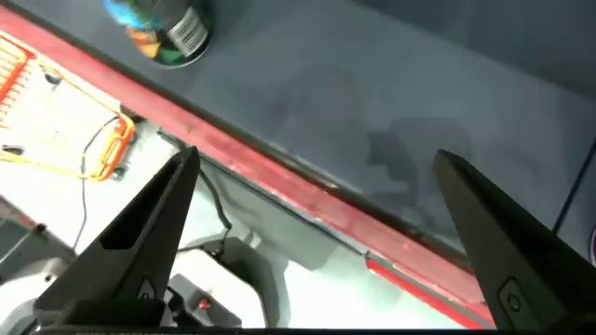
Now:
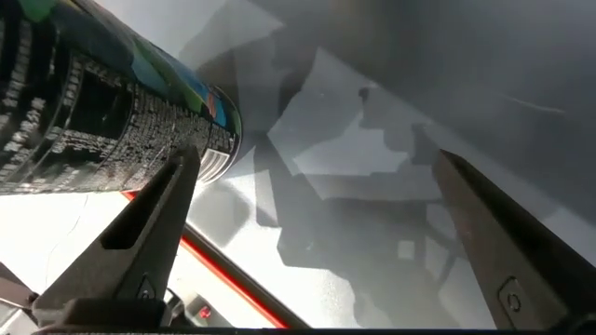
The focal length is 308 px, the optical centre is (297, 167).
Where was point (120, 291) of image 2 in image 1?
on the gripper
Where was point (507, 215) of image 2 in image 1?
on the gripper
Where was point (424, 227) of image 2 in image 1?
[326, 68]
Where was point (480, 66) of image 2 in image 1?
out of view
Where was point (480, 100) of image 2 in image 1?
out of view
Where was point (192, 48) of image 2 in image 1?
out of view
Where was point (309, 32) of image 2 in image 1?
out of view
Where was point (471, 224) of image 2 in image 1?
on the gripper
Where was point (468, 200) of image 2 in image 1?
on the gripper
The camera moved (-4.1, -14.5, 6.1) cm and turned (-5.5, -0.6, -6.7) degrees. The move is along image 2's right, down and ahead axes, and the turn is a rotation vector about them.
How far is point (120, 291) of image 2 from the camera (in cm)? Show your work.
Same point in image 1: it moves with the camera, so can't triangulate
Estimated depth ≈ 6.7 cm
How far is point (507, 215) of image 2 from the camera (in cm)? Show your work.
Same point in image 1: it moves with the camera, so can't triangulate
Estimated depth ≈ 8.8 cm
